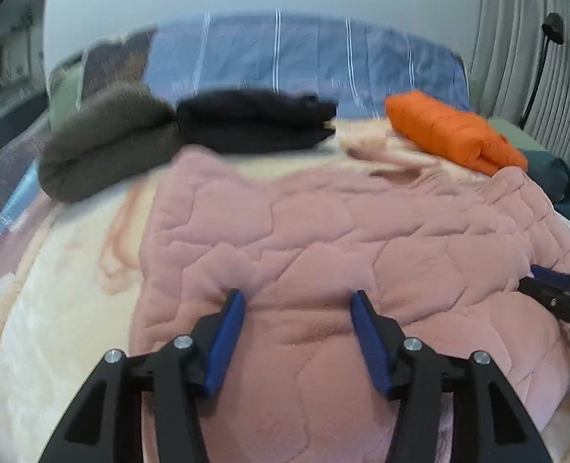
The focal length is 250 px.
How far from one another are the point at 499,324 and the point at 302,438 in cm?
11.8

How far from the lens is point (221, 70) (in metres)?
0.811

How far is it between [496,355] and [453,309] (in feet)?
0.121

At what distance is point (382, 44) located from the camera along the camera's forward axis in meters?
0.841

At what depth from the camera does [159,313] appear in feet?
0.316

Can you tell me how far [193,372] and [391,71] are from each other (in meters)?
1.200

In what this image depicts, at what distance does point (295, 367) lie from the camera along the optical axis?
0.086 meters

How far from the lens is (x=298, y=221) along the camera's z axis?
147mm

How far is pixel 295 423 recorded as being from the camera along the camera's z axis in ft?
0.224

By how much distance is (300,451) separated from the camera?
61 millimetres

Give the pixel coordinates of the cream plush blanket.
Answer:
(52, 320)

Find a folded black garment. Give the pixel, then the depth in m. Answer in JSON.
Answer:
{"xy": [255, 122], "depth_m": 0.322}

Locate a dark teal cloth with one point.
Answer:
(562, 183)

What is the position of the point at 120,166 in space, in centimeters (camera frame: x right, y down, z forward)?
(-24.3, -9.6, 30.3)

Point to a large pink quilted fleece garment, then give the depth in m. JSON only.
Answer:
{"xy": [336, 227], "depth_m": 0.144}

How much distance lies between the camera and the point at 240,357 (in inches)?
3.50

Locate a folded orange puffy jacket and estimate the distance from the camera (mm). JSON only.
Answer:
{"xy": [453, 134], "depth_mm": 365}

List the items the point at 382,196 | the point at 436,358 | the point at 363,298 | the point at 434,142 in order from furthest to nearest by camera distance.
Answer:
1. the point at 434,142
2. the point at 382,196
3. the point at 363,298
4. the point at 436,358

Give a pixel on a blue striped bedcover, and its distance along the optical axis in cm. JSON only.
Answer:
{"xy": [307, 61], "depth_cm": 84.0}

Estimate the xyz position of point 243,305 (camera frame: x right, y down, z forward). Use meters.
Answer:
(-0.019, 0.033, 0.107)

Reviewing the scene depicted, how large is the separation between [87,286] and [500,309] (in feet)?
1.017

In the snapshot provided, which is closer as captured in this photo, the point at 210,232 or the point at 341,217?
the point at 210,232

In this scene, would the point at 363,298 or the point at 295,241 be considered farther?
the point at 295,241
